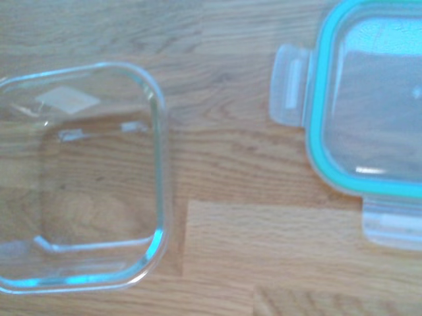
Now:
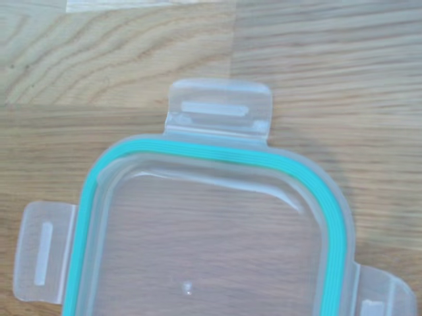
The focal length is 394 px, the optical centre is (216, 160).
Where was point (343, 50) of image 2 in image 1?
out of view
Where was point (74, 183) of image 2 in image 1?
[300, 37]
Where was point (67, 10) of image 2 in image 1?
out of view
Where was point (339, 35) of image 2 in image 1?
out of view
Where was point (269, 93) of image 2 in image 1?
out of view
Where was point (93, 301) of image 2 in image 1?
[331, 120]
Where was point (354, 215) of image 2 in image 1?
out of view
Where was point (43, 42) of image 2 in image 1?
out of view
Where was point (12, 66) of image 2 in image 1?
out of view
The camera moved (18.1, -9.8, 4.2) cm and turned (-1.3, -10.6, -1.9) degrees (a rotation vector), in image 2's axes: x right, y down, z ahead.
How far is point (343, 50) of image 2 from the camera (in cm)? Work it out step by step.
In image 1: out of view, so can't triangulate
Depth ≈ 16.3 cm
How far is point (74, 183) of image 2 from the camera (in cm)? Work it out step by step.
In image 1: (300, 37)
Lens distortion: small
With the camera's turn undone = (300, 37) rotated by (1.3, 10.6, 1.9) degrees = (386, 24)
Shift in x = 386 − 74 = 312 px
Pixels from centre = 386 − 216 = 170 px
Depth = (focal length × move right − pixels from centre × move ahead) ÷ shift = (394 × 18.1 − 170 × 4.2) ÷ 312 = (7131.4 − 714) ÷ 312 = 6417.4 ÷ 312 = 20.6 cm
